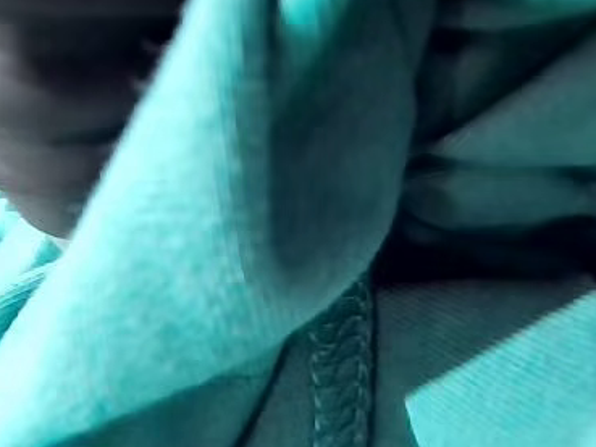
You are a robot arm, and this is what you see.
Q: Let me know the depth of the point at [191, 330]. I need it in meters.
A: ~0.050m.
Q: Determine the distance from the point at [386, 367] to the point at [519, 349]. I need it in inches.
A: ~0.7in.
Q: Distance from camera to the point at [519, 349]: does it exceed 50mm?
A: Yes.
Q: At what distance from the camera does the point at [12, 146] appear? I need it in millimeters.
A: ~65mm.
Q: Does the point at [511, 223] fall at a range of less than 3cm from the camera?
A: No.
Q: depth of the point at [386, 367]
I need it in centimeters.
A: ~6.9cm.
